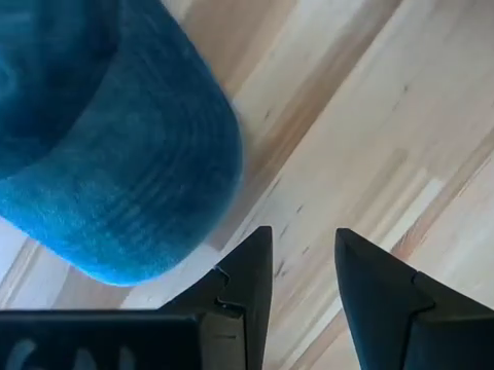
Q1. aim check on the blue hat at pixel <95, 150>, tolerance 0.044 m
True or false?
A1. false

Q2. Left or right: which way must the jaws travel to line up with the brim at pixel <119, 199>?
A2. left

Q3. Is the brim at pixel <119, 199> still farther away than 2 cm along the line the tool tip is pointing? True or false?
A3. true

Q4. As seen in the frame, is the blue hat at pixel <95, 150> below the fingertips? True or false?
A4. false

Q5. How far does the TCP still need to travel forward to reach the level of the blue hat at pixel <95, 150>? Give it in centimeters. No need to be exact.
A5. 4

